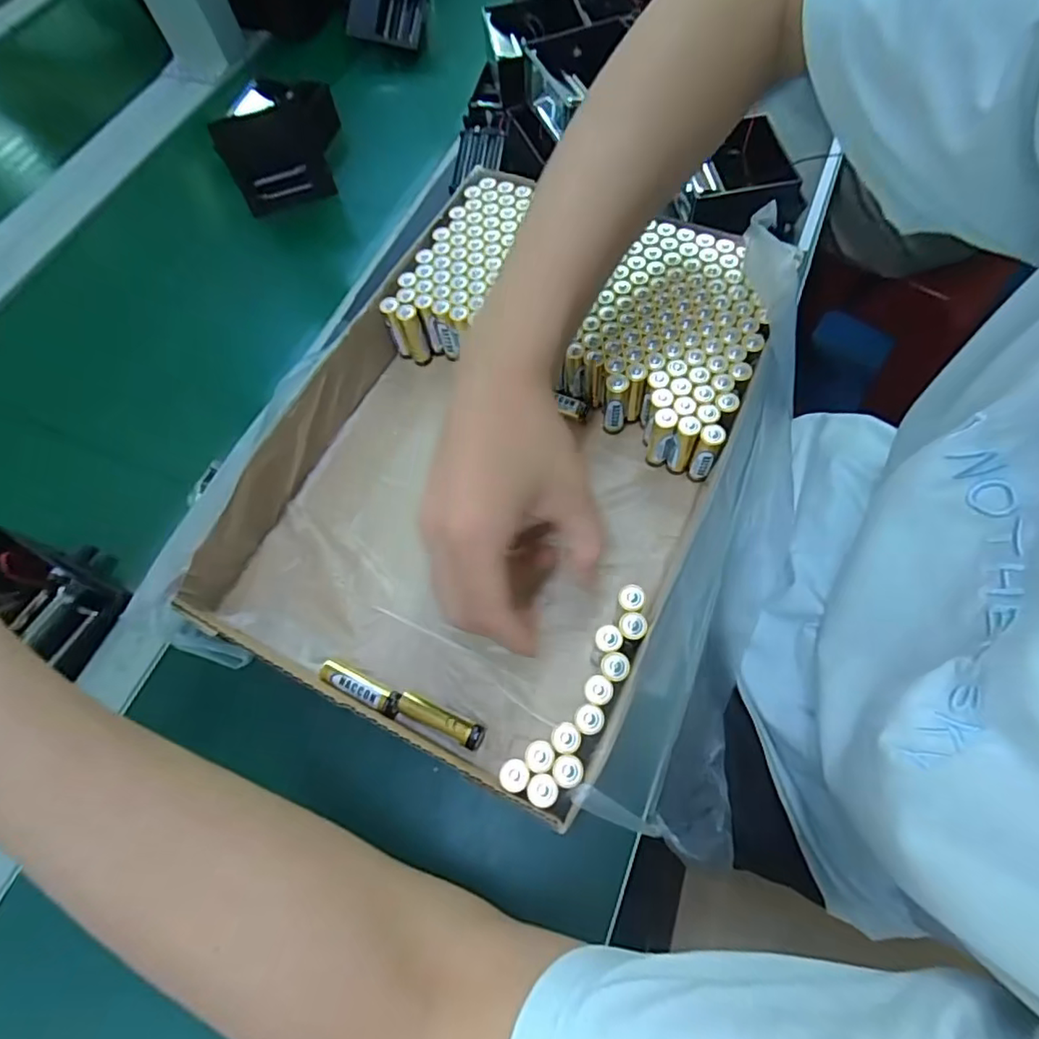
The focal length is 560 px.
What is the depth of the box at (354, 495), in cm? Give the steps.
Edges: (708, 228), (433, 757)
Actual size ≈ 38.3 cm
Apparent size = √((708 - 433)² + (757 - 228)²) = 596 px
Depth = focal length · actual size / apparent size = 560 · 38.3 / 596 = 36.0 cm
